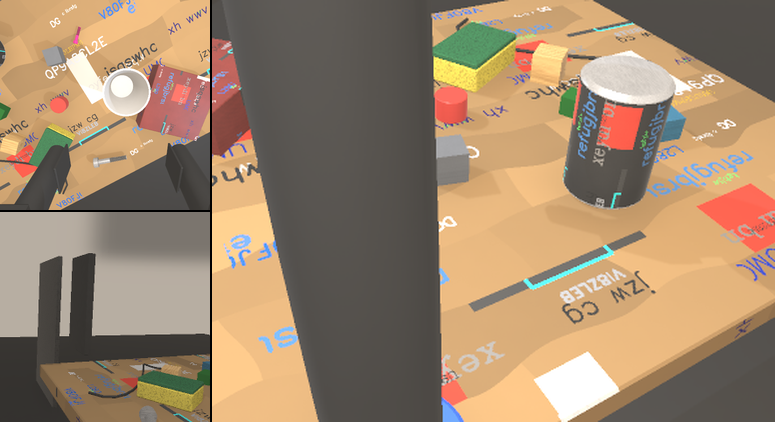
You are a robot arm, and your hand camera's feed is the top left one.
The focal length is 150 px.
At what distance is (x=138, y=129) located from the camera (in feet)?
1.20

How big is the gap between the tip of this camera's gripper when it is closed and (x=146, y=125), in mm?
226

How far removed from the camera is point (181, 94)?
0.30m

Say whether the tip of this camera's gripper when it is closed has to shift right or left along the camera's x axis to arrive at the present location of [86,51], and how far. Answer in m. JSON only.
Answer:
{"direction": "left", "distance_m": 0.047}

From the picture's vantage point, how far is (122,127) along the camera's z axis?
36.6cm

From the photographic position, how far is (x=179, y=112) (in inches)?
12.19

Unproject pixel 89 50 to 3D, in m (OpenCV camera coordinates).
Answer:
(-0.032, -0.115, 0.329)

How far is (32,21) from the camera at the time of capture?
0.32 metres

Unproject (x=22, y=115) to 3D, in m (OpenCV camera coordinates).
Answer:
(-0.186, 0.024, 0.366)

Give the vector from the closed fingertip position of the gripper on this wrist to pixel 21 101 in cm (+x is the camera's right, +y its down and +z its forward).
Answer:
(-19.4, -4.2, 25.2)

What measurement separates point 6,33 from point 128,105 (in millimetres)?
287

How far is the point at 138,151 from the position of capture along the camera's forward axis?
38.0 cm

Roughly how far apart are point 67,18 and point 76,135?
25.2cm

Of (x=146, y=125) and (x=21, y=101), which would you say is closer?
(x=146, y=125)

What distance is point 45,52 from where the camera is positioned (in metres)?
0.30

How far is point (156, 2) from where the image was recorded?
0.996 ft

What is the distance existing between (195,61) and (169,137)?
184mm

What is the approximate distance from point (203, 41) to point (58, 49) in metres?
0.30

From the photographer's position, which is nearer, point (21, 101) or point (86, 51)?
point (86, 51)

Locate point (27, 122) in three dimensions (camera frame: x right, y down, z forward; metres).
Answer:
(-0.177, 0.040, 0.369)

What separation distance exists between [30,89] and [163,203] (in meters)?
1.34

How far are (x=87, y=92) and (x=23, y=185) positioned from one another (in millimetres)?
293

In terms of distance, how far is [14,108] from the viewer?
14.27 inches
